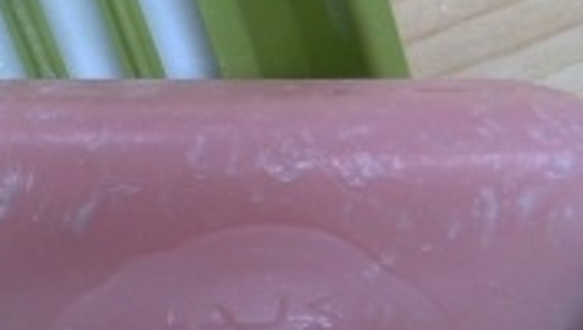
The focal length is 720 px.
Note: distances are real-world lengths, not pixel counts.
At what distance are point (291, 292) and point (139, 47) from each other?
0.08 metres

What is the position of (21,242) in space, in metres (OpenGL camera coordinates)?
(-0.025, -0.007, -0.063)

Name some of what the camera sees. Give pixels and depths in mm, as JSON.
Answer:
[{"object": "pink soap", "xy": [245, 328], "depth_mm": 69}]

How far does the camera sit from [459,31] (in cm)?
16.3

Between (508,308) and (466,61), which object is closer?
(508,308)

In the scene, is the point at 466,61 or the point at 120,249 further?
the point at 466,61

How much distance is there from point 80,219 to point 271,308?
2.0 cm

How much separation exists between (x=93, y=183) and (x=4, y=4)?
0.08 meters

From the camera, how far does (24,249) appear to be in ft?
0.21

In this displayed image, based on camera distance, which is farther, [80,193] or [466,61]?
[466,61]

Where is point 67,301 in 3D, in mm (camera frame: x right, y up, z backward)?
(-21, -13, -65)

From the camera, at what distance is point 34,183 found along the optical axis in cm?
6.2

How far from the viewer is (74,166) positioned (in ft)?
0.20

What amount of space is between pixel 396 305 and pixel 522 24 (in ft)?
0.36

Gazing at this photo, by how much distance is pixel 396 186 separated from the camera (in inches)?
2.67

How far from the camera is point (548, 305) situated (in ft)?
0.24

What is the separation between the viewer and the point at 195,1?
138 millimetres

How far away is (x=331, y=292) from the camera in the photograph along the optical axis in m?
0.07
